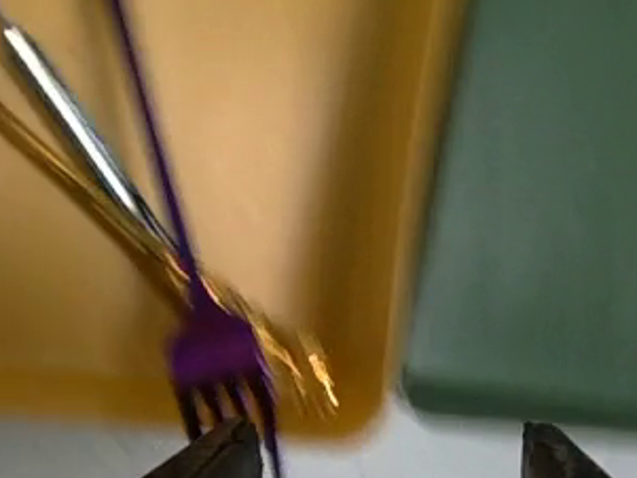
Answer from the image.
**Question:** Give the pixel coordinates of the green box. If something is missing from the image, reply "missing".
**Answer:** [625, 191]

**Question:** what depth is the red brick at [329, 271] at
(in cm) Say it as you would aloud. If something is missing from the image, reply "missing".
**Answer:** missing

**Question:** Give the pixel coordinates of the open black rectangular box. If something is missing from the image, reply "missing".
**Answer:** missing

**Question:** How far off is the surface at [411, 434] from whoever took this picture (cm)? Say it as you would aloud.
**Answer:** thirty centimetres

